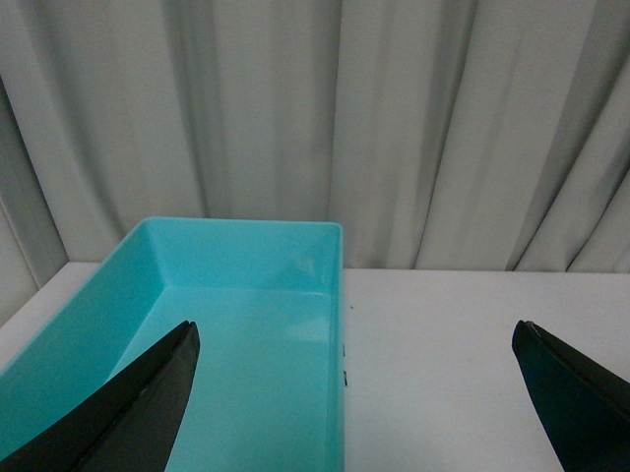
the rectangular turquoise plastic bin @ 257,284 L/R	left
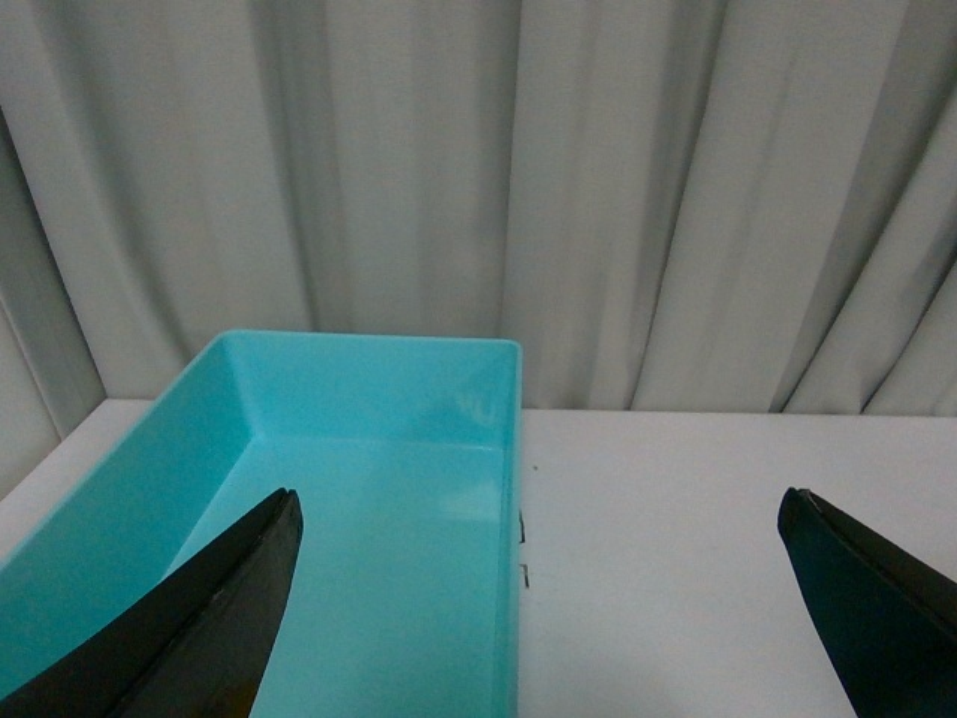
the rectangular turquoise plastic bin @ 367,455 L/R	left
